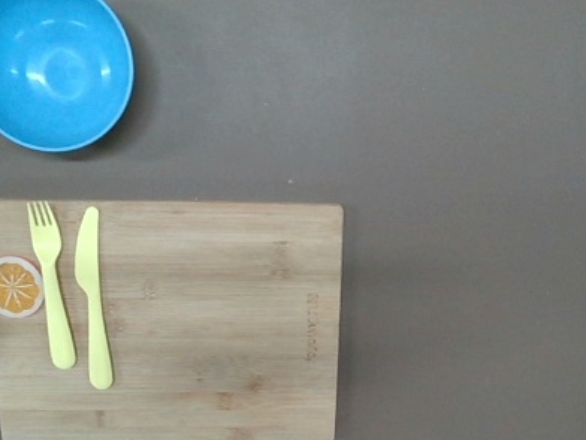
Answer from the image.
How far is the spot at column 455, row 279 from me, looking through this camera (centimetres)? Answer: ~56.5 cm.
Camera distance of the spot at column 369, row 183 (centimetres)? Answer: ~55.0 cm.
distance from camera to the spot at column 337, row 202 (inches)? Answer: ~21.7 in.
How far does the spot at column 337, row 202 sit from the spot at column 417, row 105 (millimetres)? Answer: ~115 mm.
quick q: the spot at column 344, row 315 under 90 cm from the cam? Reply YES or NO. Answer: YES.
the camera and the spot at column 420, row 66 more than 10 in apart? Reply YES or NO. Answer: YES.
